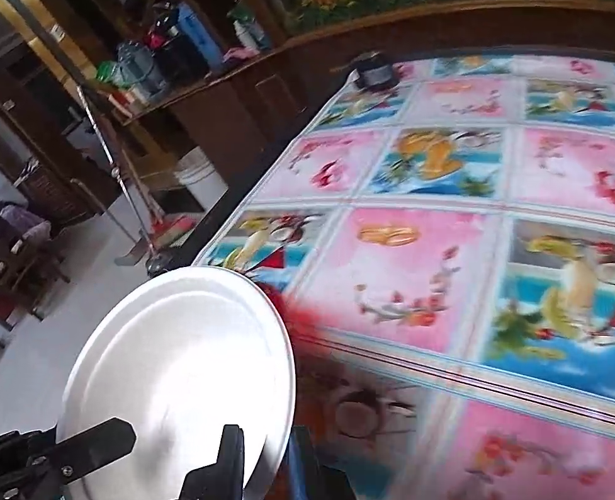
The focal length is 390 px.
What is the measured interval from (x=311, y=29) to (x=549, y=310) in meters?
1.410

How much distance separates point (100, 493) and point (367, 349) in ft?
0.589

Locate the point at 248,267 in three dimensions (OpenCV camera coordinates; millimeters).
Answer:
(-55, 16, 359)

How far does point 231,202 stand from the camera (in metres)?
0.475

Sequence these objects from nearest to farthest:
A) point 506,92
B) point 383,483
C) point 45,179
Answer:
point 383,483
point 506,92
point 45,179

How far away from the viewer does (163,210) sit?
98.62 inches

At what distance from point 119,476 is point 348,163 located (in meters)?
0.369

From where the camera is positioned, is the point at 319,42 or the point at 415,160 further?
the point at 319,42

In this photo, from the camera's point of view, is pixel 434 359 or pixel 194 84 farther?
pixel 194 84

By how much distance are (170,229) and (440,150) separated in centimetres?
208.6

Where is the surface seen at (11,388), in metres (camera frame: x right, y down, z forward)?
(-2.051, 0.863, 1.975)

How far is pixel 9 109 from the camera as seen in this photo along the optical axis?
2.627 meters

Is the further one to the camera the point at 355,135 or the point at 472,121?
the point at 355,135

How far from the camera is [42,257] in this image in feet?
8.673

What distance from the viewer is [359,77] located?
55.6cm

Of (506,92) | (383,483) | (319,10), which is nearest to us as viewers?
(383,483)

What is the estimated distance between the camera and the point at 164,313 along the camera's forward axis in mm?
189

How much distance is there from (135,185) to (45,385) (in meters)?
1.342

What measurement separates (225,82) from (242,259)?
1279 millimetres

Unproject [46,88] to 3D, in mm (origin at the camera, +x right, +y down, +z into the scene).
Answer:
(-3115, -2269, 3782)

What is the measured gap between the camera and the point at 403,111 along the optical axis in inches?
18.53

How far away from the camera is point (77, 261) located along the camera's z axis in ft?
9.409

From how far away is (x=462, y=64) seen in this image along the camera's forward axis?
1.711ft
